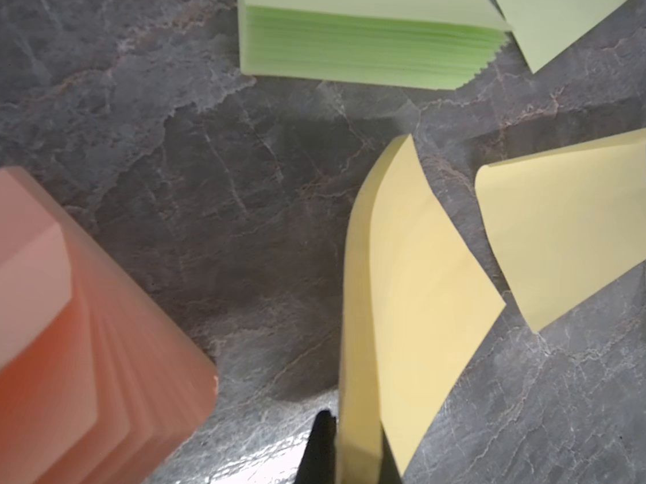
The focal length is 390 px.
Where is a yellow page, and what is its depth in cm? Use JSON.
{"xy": [576, 222], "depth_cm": 16.8}
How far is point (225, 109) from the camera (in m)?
0.116
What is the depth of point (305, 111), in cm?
12.5
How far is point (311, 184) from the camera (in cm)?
12.8
